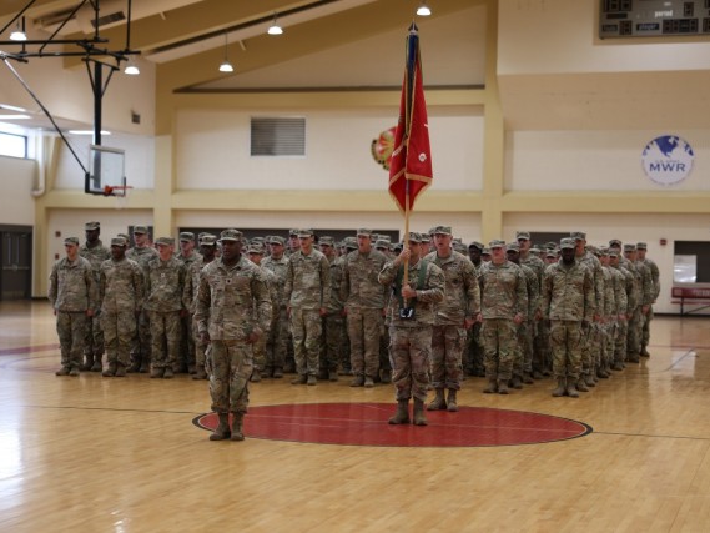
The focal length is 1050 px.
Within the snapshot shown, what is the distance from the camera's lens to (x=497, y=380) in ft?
40.2

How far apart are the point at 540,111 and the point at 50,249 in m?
14.0

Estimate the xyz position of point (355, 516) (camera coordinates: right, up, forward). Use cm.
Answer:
(0, -148, 621)

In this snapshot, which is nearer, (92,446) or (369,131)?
(92,446)

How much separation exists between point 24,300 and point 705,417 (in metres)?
22.2

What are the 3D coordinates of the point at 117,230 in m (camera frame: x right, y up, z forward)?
(-6.55, 1.00, 29.06)

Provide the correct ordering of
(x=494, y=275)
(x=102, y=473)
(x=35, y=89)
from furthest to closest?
(x=35, y=89)
(x=494, y=275)
(x=102, y=473)

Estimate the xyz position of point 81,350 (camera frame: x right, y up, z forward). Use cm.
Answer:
(-341, -104, 1311)

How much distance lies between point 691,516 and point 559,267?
229 inches

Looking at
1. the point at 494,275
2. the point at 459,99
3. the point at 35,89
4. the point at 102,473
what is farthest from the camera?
the point at 459,99

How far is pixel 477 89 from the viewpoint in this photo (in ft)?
86.1

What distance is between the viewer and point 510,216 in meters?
26.7

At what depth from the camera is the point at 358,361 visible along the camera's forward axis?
42.0ft

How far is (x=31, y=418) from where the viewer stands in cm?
961

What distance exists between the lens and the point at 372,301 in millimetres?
12671

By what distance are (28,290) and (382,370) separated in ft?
61.4

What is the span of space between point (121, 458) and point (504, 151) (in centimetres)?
2002

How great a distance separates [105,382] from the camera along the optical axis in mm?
12481

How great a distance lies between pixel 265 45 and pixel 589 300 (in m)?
17.1

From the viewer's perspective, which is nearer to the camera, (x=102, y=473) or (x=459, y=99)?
(x=102, y=473)

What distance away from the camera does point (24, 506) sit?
6250 millimetres

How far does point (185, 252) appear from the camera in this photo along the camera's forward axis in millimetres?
13408

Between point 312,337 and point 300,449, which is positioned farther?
point 312,337
